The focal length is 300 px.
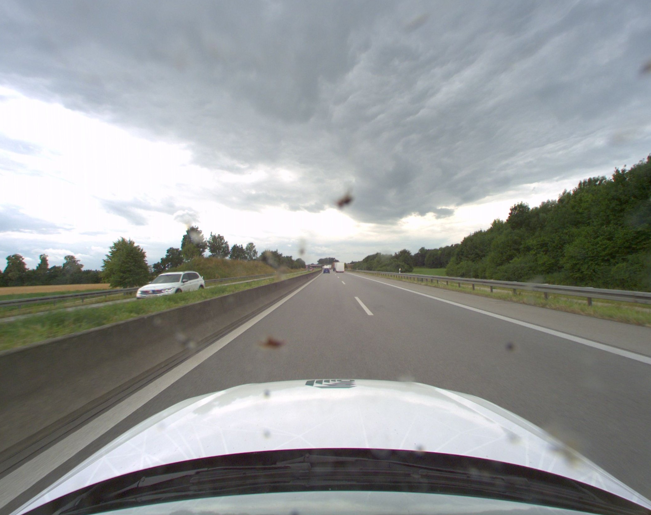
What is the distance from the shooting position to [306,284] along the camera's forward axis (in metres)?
27.7

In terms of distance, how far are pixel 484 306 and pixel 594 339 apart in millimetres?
5023

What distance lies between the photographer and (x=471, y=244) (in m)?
77.2

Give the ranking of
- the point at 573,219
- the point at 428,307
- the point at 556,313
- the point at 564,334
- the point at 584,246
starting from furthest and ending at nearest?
1. the point at 573,219
2. the point at 584,246
3. the point at 428,307
4. the point at 556,313
5. the point at 564,334

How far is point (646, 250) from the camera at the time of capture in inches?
1268

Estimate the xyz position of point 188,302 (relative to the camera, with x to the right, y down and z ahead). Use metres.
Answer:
(-3.23, 1.05, 7.03)

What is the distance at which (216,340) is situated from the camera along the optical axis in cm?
649

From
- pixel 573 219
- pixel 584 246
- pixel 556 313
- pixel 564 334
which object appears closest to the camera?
pixel 564 334

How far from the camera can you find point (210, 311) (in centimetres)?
724

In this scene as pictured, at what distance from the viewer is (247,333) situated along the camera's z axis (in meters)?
7.10

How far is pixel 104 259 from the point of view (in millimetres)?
48469

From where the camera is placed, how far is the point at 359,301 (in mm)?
13263

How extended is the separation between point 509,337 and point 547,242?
1960 inches

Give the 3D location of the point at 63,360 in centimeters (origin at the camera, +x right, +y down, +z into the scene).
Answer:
(-288, 112, 328)

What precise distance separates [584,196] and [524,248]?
1193 cm

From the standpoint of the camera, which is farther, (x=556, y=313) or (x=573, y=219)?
(x=573, y=219)

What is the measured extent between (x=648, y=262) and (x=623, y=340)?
35.6 metres

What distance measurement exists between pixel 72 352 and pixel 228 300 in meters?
5.20

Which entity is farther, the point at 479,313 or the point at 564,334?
the point at 479,313

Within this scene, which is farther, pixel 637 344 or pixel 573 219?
pixel 573 219

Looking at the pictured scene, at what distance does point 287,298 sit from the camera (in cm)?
1511

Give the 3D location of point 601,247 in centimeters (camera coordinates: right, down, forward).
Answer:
(3191, -109, 3483)

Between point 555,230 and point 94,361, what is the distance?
56.3 meters
